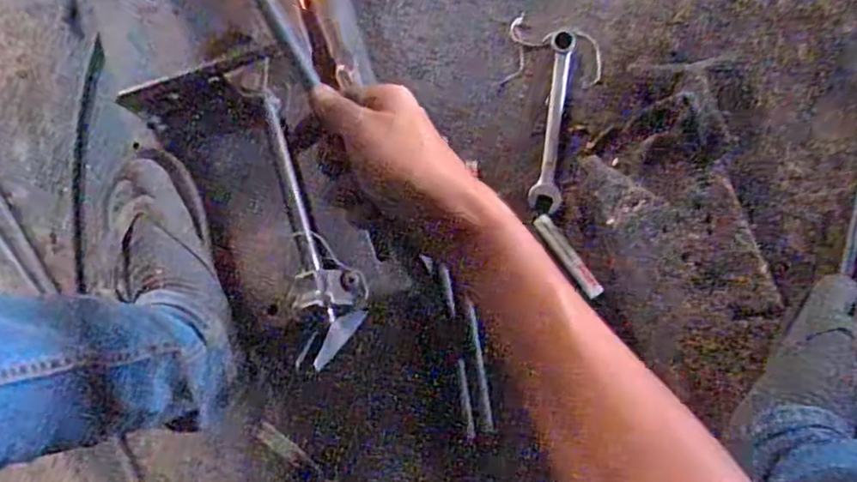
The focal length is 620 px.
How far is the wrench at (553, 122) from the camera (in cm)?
65.9
